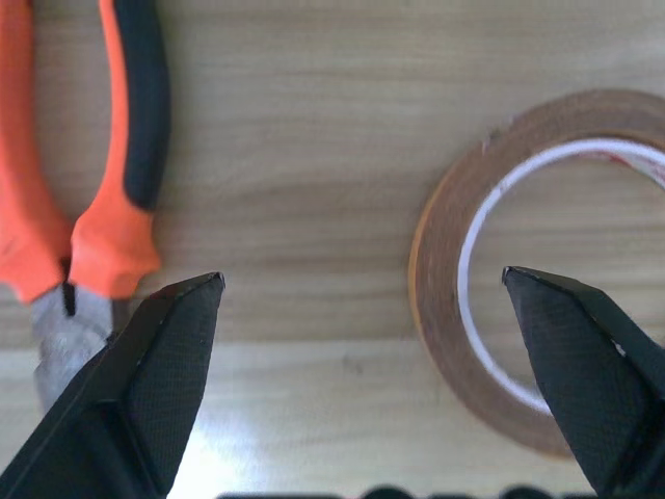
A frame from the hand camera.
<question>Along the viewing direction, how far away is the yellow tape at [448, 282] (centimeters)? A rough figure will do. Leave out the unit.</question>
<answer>13</answer>
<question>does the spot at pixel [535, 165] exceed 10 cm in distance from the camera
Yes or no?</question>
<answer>Yes</answer>
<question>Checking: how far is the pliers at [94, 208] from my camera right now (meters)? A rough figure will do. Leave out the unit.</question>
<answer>0.11</answer>
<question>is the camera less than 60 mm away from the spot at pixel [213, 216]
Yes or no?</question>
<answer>No</answer>
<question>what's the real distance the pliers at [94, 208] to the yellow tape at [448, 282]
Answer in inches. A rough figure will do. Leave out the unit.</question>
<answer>4</answer>
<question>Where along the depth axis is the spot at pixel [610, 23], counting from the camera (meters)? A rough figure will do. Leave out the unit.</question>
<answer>0.14</answer>
